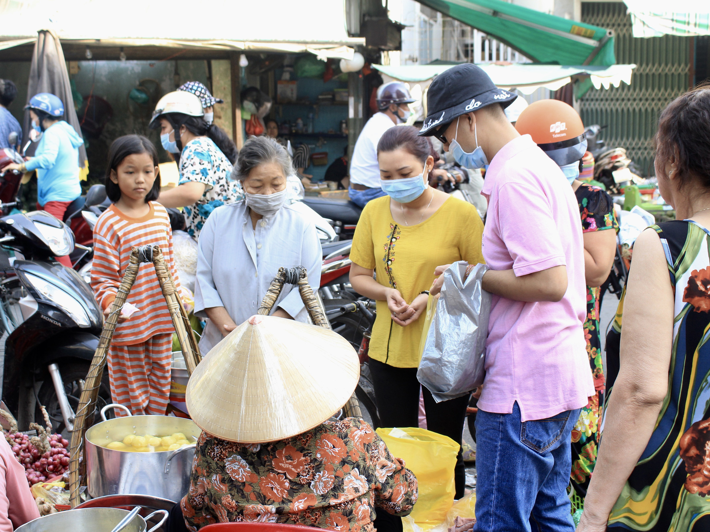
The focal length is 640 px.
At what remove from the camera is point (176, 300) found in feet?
7.94

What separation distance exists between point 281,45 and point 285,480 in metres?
7.99

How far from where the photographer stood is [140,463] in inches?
80.9

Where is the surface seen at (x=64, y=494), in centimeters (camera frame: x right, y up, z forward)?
(-109, -86, 237)

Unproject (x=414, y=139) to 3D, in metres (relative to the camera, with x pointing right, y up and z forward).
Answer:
(0.25, 0.53, 2.67)

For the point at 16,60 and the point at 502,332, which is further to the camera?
the point at 16,60

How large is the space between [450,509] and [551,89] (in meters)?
7.60

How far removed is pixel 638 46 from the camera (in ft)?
36.4

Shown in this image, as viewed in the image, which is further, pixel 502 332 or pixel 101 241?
pixel 101 241

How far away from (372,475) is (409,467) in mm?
718

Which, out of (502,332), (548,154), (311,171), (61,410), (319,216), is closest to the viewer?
(502,332)

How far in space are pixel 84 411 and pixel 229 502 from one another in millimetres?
873

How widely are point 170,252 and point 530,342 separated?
77.1 inches

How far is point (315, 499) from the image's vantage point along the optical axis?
62.5 inches

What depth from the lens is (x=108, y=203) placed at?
4.87 metres

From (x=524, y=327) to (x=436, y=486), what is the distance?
0.82m

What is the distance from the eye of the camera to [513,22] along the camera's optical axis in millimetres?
10130

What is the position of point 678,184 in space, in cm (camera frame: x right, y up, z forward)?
(73, 18, 145)

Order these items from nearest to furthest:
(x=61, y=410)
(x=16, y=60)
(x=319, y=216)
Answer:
(x=61, y=410) → (x=319, y=216) → (x=16, y=60)

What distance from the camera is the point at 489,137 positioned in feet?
6.37

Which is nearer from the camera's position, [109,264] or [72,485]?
[72,485]

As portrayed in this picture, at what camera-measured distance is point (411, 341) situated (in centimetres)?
261

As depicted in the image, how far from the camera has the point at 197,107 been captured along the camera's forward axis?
4242 mm
